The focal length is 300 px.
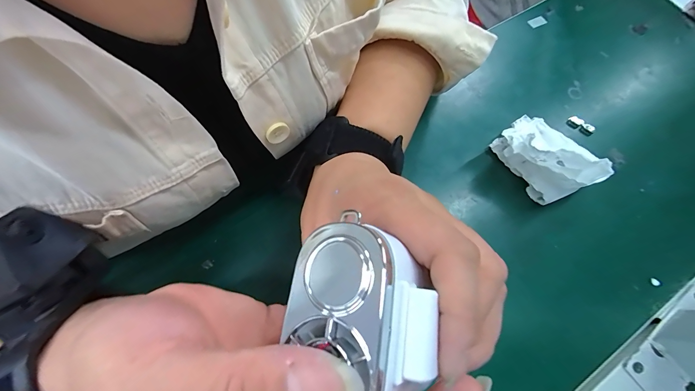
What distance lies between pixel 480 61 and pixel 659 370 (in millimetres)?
263

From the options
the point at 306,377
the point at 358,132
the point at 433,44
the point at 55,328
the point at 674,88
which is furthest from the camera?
the point at 674,88

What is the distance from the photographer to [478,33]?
22.2 cm

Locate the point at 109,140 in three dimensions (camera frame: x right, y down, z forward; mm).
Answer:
(-109, -25, 140)

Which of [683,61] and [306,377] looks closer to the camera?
[306,377]

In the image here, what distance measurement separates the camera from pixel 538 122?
28.0 centimetres

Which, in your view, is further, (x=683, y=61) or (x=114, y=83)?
(x=683, y=61)

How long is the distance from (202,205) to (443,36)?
0.204 meters

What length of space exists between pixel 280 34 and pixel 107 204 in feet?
0.399

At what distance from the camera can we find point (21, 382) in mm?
109

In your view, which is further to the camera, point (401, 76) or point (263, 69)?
point (401, 76)

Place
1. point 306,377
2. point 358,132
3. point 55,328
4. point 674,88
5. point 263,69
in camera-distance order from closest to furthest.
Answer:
point 306,377
point 55,328
point 263,69
point 358,132
point 674,88

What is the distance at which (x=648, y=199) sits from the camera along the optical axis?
11.02 inches

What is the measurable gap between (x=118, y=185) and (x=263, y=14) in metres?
0.109

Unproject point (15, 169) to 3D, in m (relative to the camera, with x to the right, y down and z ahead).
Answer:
(-0.142, -0.011, 0.130)

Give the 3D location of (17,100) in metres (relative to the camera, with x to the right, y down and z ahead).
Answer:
(-0.126, -0.036, 0.116)

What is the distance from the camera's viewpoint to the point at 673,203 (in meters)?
0.283

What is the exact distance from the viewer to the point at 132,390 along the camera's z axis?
0.081 m

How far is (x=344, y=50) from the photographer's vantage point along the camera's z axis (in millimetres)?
180

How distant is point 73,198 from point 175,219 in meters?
0.050

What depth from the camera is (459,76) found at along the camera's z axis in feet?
0.809

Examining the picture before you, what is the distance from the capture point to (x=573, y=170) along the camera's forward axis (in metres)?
0.229

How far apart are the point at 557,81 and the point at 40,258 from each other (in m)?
0.422
